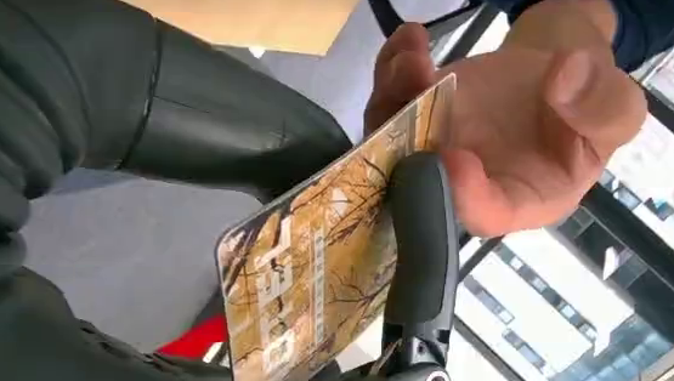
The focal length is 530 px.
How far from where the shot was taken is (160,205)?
2.082 metres

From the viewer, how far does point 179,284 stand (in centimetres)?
270.9

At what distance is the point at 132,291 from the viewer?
7.886 feet

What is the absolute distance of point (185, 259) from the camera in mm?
2557

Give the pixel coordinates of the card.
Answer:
(307, 286)
